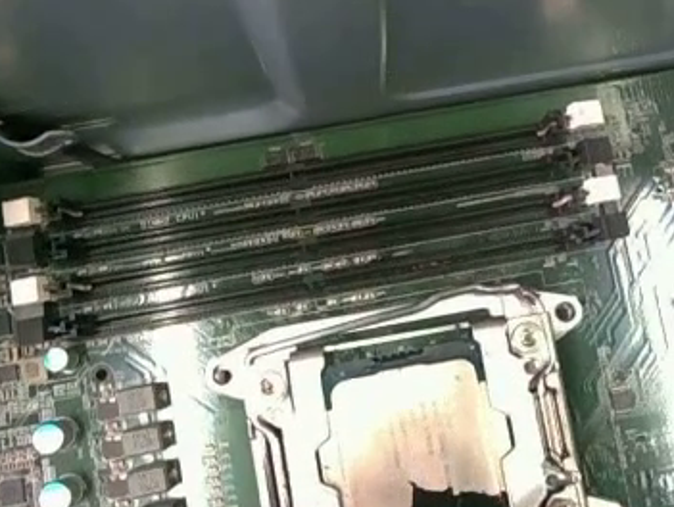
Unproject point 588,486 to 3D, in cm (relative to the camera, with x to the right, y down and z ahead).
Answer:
(6.8, 6.3, 20.2)

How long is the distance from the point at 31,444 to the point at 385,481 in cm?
9.5

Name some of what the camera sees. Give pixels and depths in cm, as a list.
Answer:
- cpu (398,440): 19.9 cm
- open metal-framed socket (544,338): 20.2 cm

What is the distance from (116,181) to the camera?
21.9cm

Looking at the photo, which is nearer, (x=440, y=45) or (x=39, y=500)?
(x=440, y=45)

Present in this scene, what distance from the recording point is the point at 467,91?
0.690ft

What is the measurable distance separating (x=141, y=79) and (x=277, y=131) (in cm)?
4.9

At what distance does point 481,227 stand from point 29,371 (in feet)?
0.420

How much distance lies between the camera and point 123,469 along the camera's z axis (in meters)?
0.210

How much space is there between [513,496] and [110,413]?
0.110 meters

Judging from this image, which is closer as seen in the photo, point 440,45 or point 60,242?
point 440,45

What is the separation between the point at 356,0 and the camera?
0.486 ft

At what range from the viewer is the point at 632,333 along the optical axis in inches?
8.10

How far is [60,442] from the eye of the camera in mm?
204

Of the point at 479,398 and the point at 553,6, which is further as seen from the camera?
the point at 479,398

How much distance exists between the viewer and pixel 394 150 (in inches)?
8.41

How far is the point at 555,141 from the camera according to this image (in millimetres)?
206

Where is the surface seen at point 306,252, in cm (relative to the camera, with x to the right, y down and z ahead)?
(-0.8, 0.0, 21.2)
